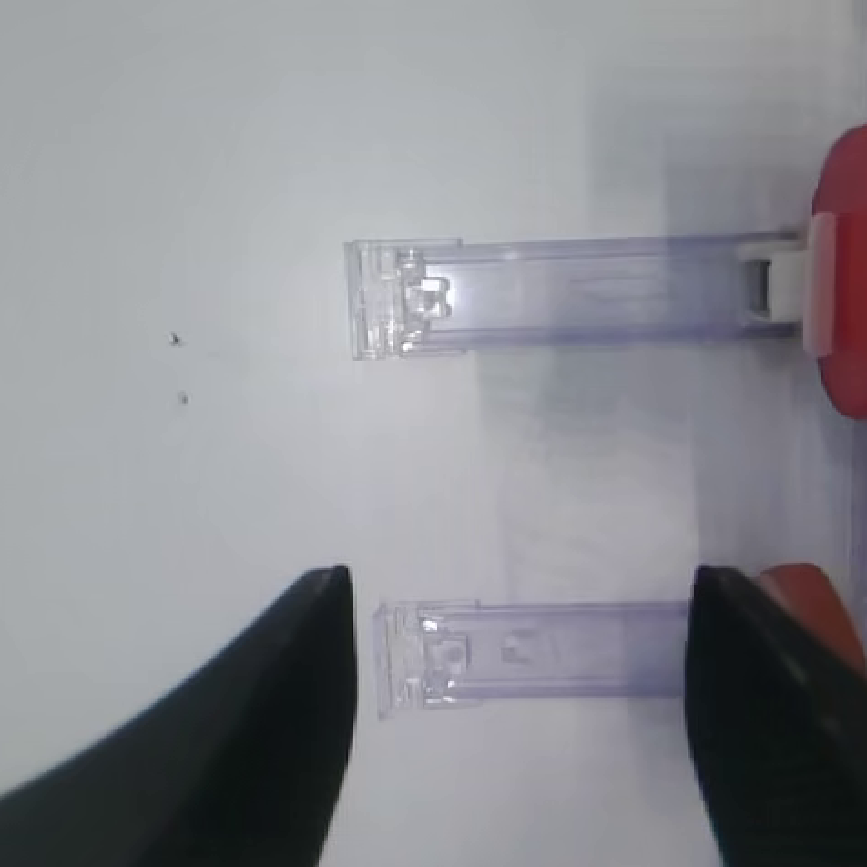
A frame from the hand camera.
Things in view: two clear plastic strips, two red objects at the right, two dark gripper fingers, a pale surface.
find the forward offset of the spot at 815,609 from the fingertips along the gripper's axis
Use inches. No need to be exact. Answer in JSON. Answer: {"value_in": 4}
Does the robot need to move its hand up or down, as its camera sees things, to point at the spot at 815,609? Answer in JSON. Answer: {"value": "down"}
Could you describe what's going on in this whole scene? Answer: Two clear plastic strips run side by side across a pale, slightly shiny surface, with red objects at their right ends. Two dark gripper fingers reach in from the bottom, on either side of the lower strip. A couple of small dark specks mark the surface off to the left.
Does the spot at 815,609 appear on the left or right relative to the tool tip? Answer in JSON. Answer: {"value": "right"}
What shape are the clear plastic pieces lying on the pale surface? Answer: Long, narrow strips
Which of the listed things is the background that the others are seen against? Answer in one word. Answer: Surface
